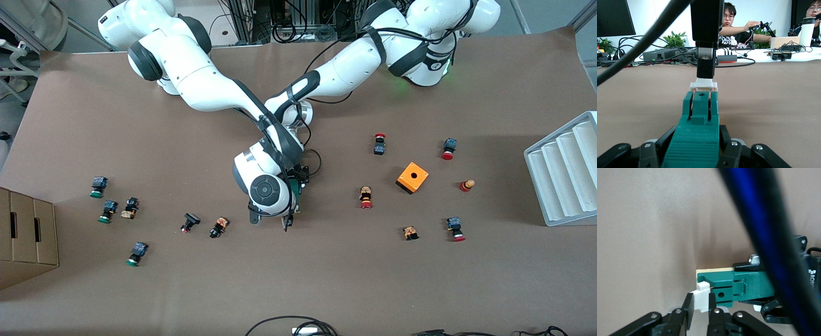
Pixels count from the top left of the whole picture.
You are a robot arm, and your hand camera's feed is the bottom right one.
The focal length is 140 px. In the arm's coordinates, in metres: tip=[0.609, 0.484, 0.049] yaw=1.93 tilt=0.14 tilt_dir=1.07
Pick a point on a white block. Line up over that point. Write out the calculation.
White block: at (700, 299)
Where the gripper would land: (700, 301)
Gap right in the image ≈ -0.001 m
Gap up in the image ≈ 0.004 m
Image right, in the arm's axes = (cos(yaw), sin(yaw)) = (cos(1.93), sin(1.93)) = (-0.352, 0.936)
Image up, in the arm's axes = (-sin(yaw), cos(yaw)) = (-0.936, -0.352)
Move = gap right · image right + gap up · image up = -0.001 · (-0.352, 0.936) + 0.004 · (-0.936, -0.352) = (-0.003, -0.002) m
Goal = tip + move = (0.609, 0.484) + (-0.003, -0.002) = (0.606, 0.482) m
Length of the move = √((-0.003)² + (-0.002)²) = 0.004 m
Lined up already (within 0.02 m)? 0.004 < 0.02, so yes
